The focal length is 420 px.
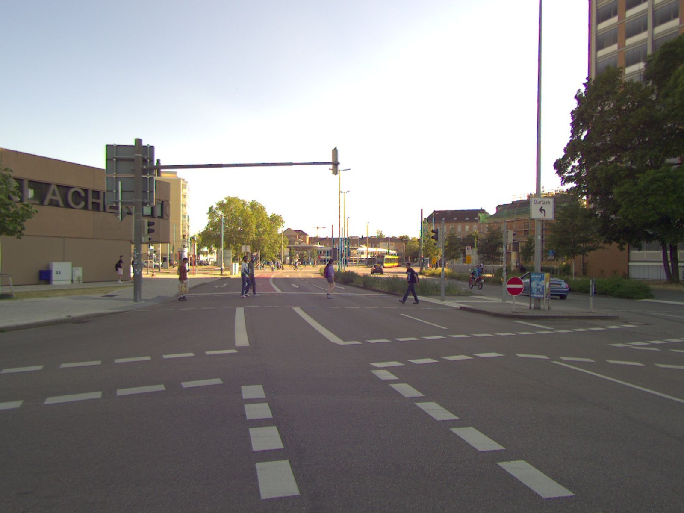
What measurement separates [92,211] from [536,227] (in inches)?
2981

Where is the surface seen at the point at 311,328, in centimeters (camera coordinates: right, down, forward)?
(-70, 155, 934)

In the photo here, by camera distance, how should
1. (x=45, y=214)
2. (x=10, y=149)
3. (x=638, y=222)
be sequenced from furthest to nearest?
(x=638, y=222), (x=45, y=214), (x=10, y=149)

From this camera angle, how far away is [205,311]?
39.8 ft

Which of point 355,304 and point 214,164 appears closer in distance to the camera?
point 355,304

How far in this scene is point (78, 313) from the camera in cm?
1116

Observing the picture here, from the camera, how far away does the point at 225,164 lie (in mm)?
17006

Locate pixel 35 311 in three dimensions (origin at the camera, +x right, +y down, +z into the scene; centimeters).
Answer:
(-871, 150, 1150)

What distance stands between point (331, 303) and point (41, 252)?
2046 centimetres

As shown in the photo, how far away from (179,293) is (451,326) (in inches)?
465

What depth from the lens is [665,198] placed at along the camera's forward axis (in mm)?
27241

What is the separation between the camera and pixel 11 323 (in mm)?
9313

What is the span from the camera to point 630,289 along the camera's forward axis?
2542 cm

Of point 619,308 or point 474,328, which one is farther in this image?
point 619,308

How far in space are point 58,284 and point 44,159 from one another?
25.2 feet

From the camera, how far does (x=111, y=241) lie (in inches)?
1139

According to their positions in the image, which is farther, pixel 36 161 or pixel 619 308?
pixel 36 161

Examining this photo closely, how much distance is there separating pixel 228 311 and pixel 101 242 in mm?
21001

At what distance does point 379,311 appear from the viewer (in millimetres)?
12939

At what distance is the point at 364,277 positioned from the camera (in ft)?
94.2

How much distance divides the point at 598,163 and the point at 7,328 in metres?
35.4

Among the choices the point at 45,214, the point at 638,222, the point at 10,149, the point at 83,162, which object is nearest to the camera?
the point at 10,149

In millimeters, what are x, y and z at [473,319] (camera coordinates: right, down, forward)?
(3671, 1711, 11982)
